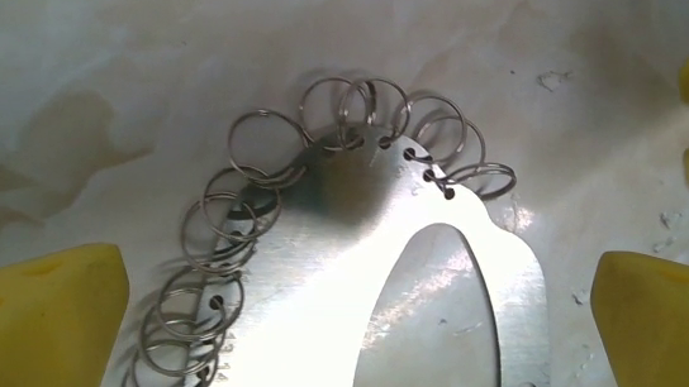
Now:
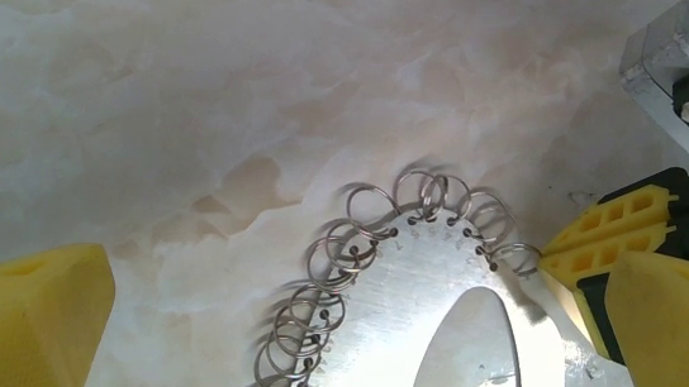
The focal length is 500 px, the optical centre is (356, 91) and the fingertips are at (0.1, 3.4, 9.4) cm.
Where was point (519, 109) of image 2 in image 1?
out of view
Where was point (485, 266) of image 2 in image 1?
[438, 195]
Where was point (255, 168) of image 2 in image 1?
[68, 111]
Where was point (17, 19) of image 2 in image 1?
out of view
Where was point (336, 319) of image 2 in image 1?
[233, 306]
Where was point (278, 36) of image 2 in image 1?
out of view
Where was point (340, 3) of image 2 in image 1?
out of view
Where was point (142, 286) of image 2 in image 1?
out of view
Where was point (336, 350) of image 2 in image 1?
[240, 347]
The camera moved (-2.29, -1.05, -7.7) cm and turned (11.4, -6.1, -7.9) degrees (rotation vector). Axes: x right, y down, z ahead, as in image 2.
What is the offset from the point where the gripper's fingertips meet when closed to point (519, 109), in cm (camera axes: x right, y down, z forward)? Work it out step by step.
Same point in image 1: out of view, so can't triangulate
Estimated depth ≈ 24.8 cm
Right of the camera = (x − centre x) × depth / focal length = (519 − 356) × 24.8 / 500 = 8.1 cm
Down from the camera = (y − centre y) × depth / focal length = (109 − 91) × 24.8 / 500 = 0.9 cm
From the fingertips = (right, down, depth) − fingertips = (8.1, 0.9, 24.8) − (0.1, 3.4, 9.4) = (8.0, -2.5, 15.4) cm
Is that point where the fingertips would close? no
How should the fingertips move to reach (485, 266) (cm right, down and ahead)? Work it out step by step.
Same point in image 1: (438, 195)
Lens distortion: small
With the camera's turn undone = (438, 195) rotated by (-11.4, 6.1, 7.9) degrees = (478, 324)
Shift in y = 324 − 266 = 58 px
Pixels from centre = 324 − 91 = 233 px
Depth = (focal length × move down − pixels from centre × move ahead) / shift = (500 × (-1.05) − 233 × (-7.7)) / 58 = (-525 − (-1794.1)) / 58 = 1269.1 / 58 = 21.9 cm
Right of the camera = (x − centre x) × depth / focal length = (485 − 356) × 21.9 / 500 = 5.7 cm
Down from the camera = (y − centre y) × depth / focal length = (266 − 91) × 21.9 / 500 = 7.7 cm
From the fingertips = (right, down, depth) − fingertips = (5.7, 7.7, 21.9) − (0.1, 3.4, 9.4) = (5.6, 4.3, 12.5) cm
Is that point where the fingertips would close? no
